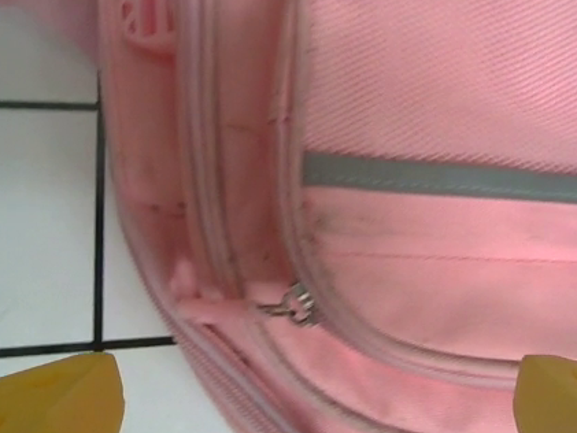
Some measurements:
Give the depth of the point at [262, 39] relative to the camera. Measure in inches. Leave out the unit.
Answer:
6.3
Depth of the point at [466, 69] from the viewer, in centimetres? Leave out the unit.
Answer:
16.4
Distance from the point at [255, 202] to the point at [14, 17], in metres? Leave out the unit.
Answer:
0.155
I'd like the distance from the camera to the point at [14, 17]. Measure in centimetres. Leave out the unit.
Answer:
23.2
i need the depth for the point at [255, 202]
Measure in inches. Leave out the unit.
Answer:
6.2
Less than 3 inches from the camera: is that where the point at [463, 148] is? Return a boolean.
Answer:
false
